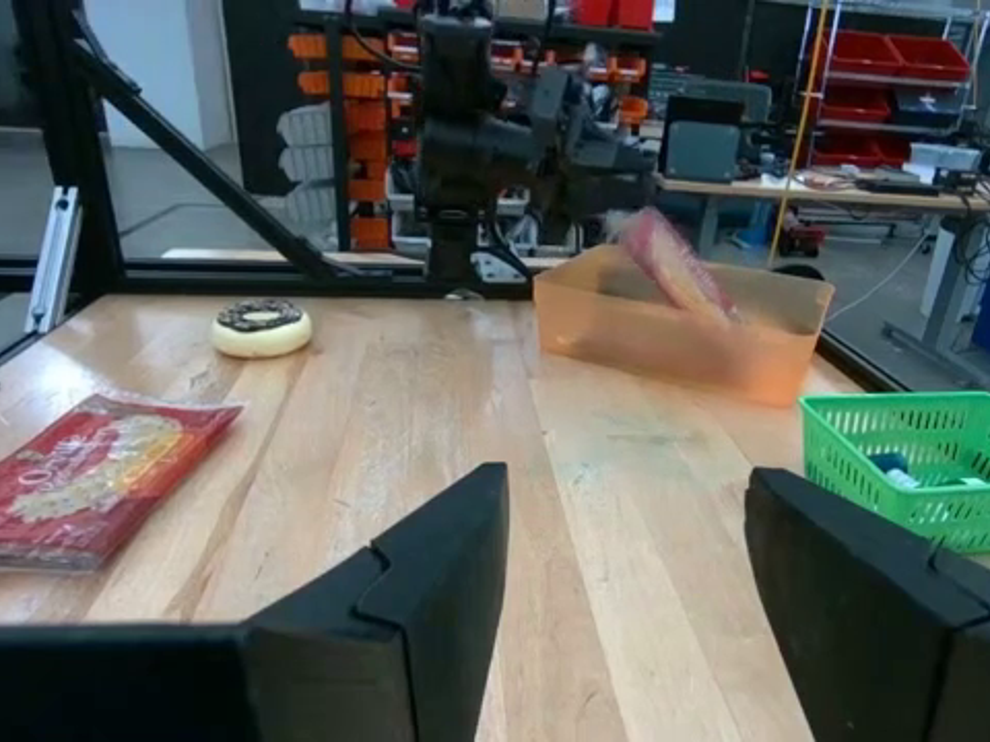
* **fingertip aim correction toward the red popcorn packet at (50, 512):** 28.3 cm left, 13.6 cm down
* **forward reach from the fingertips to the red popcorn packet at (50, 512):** 20.6 cm
